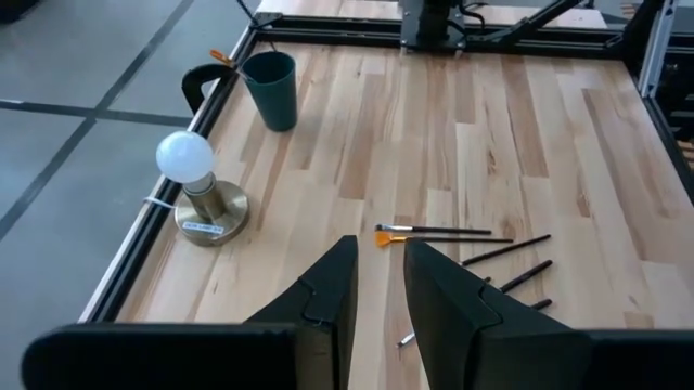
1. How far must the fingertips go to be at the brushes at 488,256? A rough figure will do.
Looks like 0.38 metres.
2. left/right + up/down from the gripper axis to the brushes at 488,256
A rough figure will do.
You'd move 0.17 metres to the right and 0.16 metres down.
